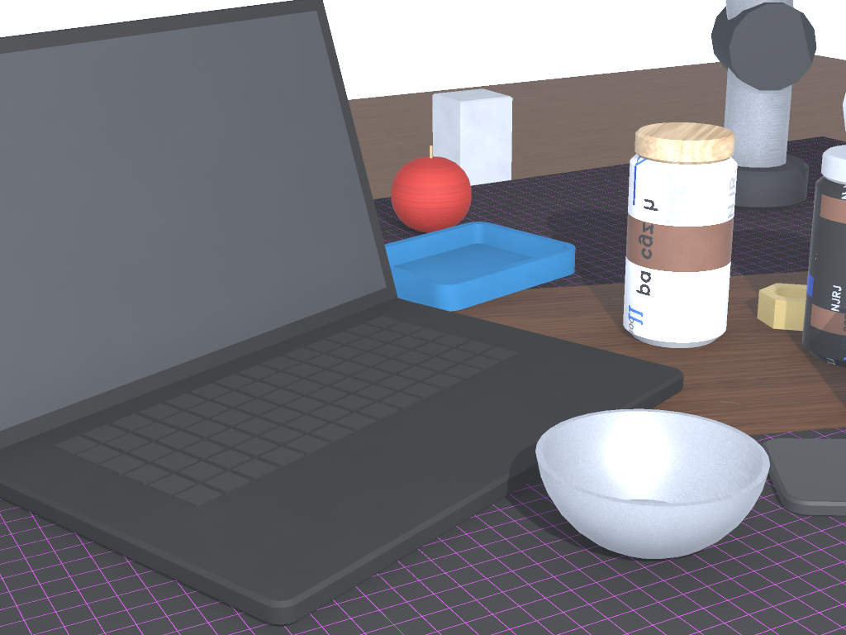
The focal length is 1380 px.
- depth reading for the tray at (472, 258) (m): 1.072
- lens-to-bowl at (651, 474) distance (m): 0.681
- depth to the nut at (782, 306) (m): 0.914
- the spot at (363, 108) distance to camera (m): 5.606
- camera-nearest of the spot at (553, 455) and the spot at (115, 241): spot at (553, 455)
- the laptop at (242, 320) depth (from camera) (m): 0.847
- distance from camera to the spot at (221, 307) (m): 0.835
